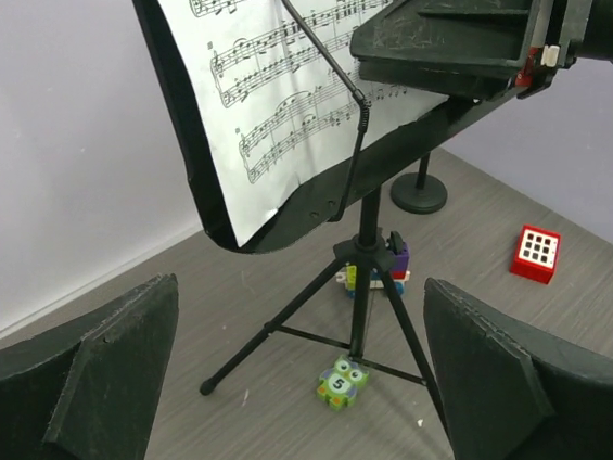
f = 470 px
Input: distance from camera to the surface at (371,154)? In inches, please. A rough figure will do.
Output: 11 inches
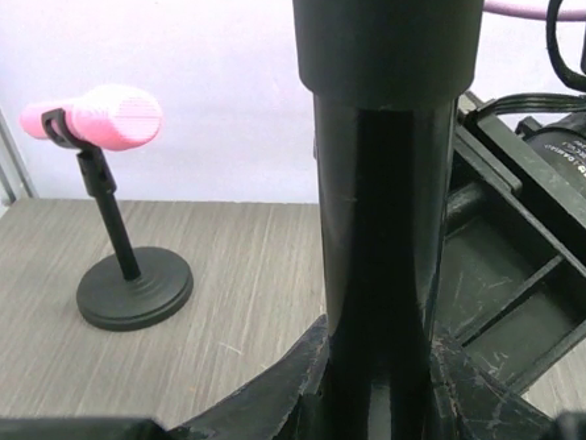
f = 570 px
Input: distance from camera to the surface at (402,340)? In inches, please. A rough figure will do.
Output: 4 inches
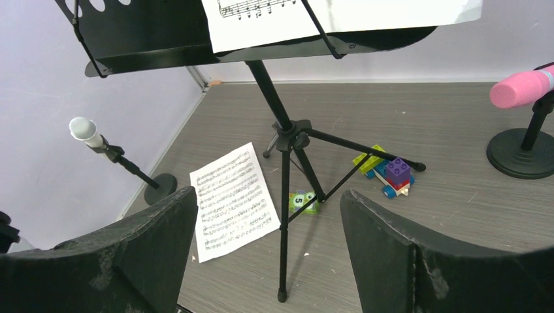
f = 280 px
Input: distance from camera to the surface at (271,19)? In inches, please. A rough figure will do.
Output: 9 inches
